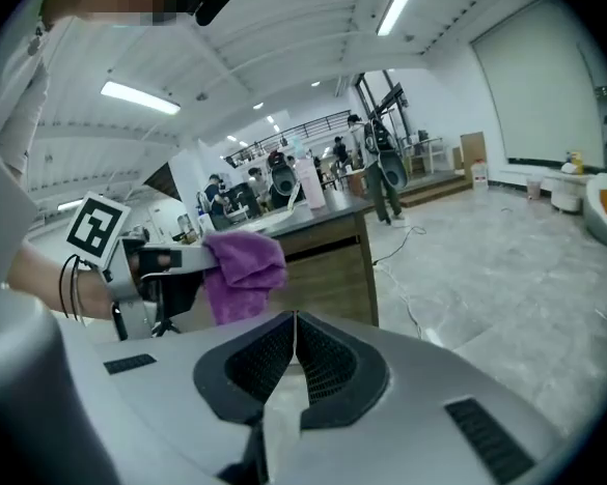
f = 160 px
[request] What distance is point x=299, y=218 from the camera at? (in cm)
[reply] About 38.2 centimetres.
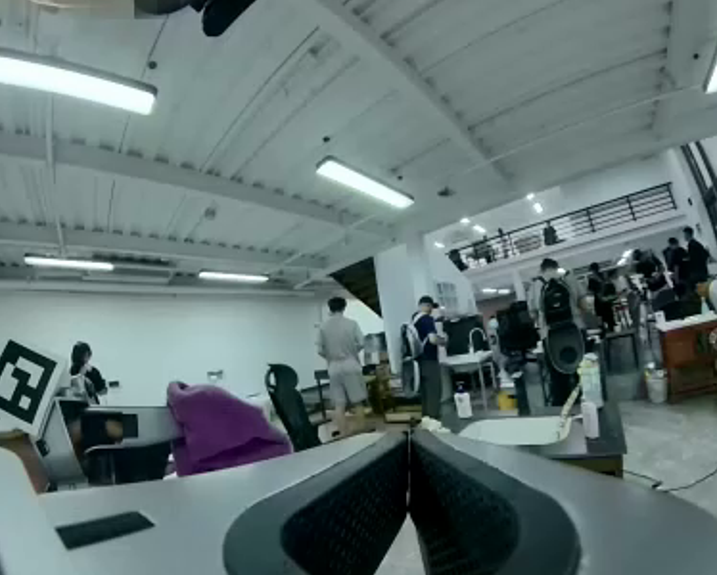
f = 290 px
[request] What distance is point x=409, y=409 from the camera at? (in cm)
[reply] About 370.8 centimetres.
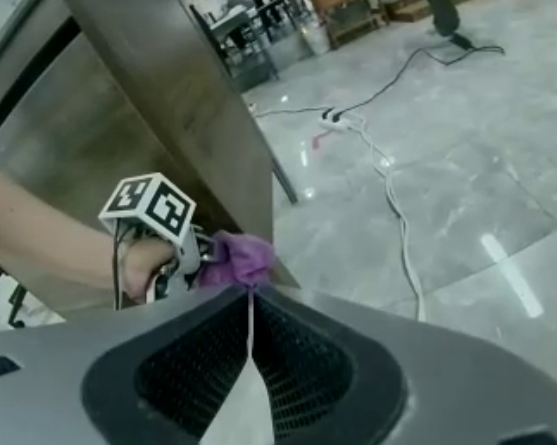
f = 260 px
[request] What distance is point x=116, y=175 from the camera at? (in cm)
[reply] About 33.6 centimetres.
